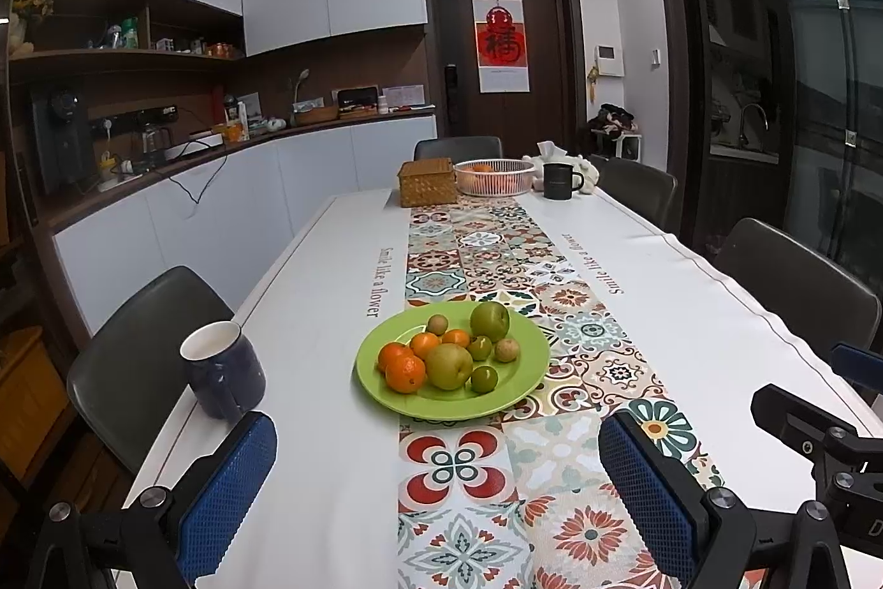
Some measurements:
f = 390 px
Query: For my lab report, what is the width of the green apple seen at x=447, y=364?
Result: Approx. 0.048 m
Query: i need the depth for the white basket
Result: Approx. 1.091 m
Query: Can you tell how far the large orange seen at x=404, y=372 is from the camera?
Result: Approx. 0.387 m
